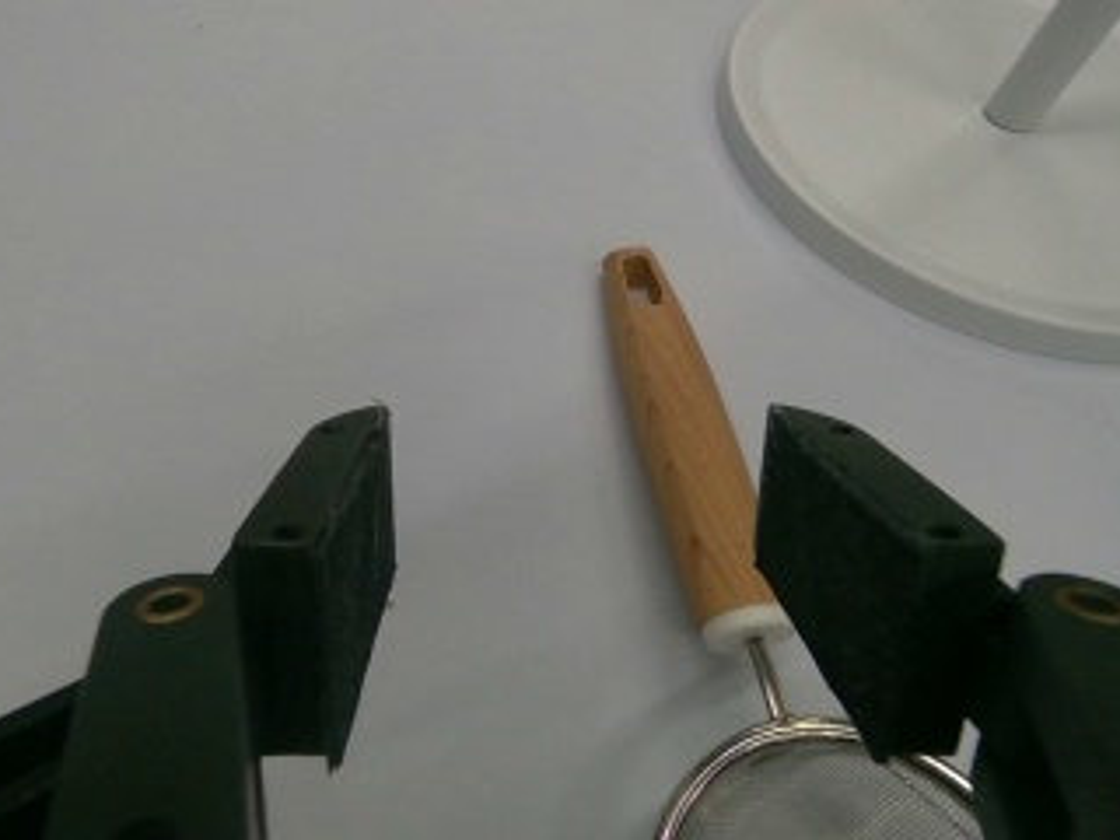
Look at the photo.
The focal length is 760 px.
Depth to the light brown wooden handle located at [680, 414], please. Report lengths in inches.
7.1 inches
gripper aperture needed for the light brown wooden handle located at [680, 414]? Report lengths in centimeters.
2.1 centimeters
